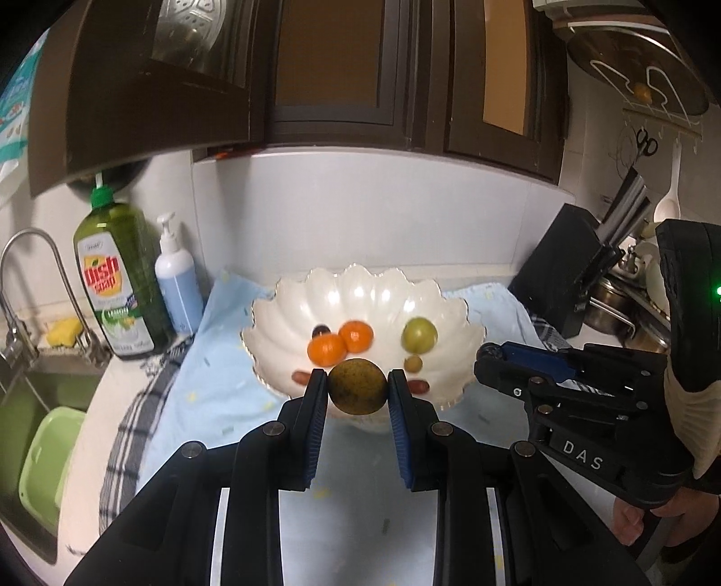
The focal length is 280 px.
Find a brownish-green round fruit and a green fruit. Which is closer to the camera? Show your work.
Brownish-green round fruit: pixel (356, 383), depth ≈ 11.5 cm
Green fruit: pixel (419, 338), depth ≈ 34.3 cm
Depths: 11.5 < 34.3
Closer: brownish-green round fruit
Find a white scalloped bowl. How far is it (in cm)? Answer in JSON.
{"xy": [384, 299], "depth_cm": 42.8}
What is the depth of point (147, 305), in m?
0.297
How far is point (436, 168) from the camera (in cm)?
39.1
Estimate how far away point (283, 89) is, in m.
0.388
